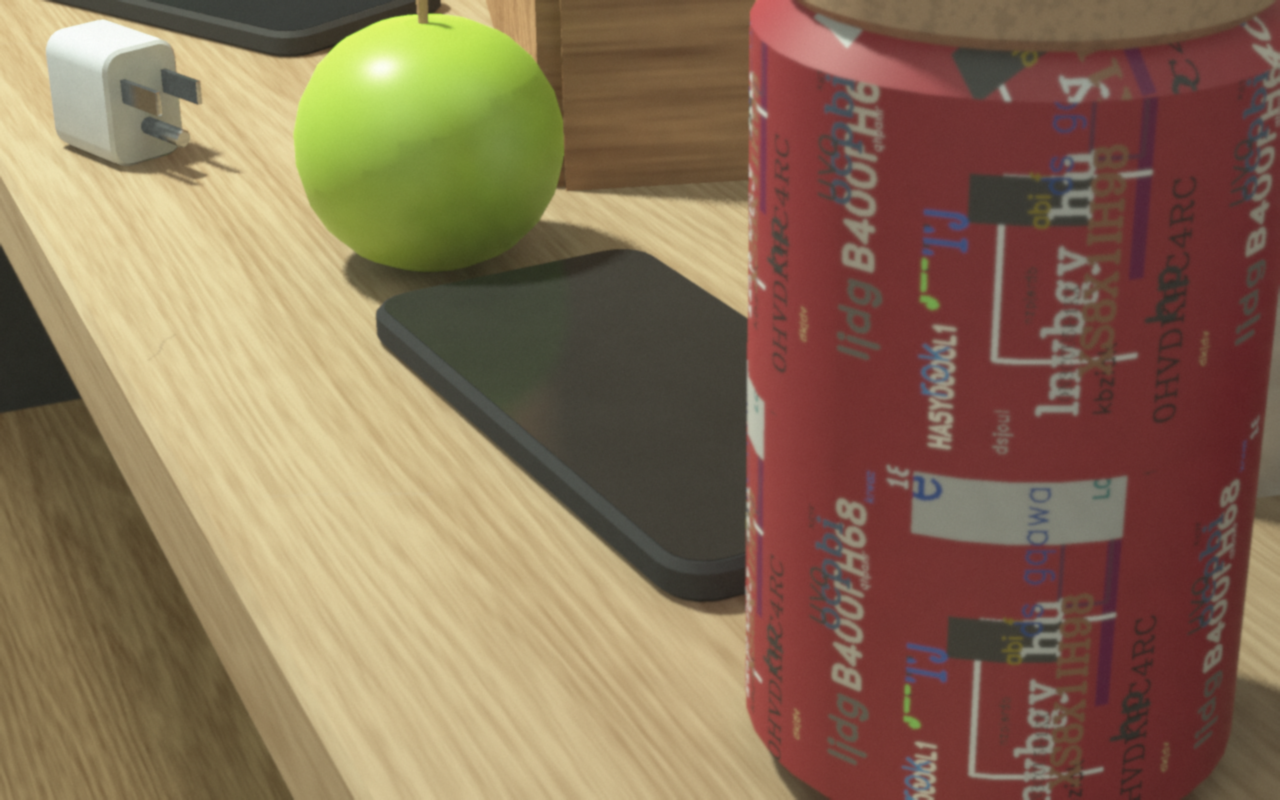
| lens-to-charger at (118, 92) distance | 624 mm |
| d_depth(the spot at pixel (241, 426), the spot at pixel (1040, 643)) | 157 mm |
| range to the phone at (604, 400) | 478 mm |
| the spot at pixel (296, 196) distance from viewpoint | 612 mm |
